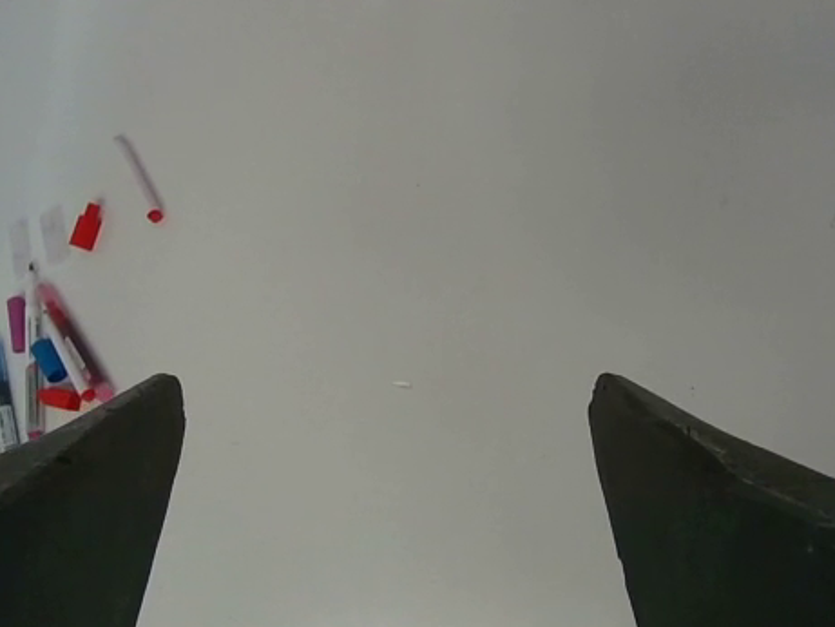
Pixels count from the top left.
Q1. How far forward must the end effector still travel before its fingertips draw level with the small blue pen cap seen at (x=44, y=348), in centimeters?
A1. 20.8

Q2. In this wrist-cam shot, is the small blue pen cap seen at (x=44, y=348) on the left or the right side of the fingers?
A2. left

